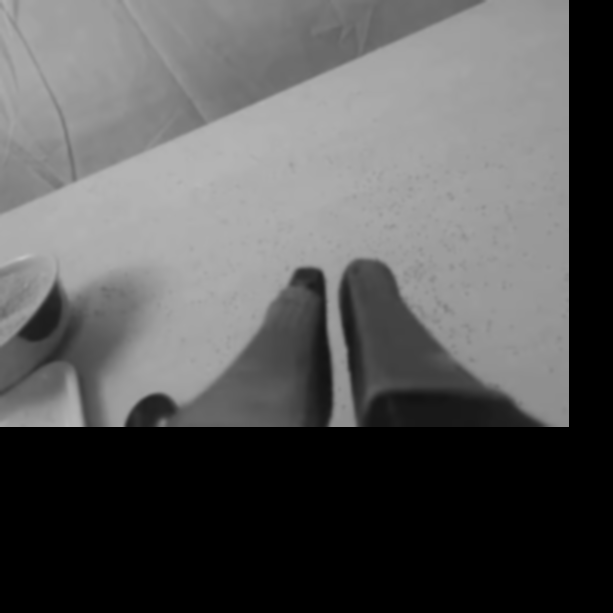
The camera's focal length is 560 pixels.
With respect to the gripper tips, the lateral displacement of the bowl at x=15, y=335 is 22 centimeters to the left.
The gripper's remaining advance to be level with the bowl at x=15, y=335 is 24 centimeters.
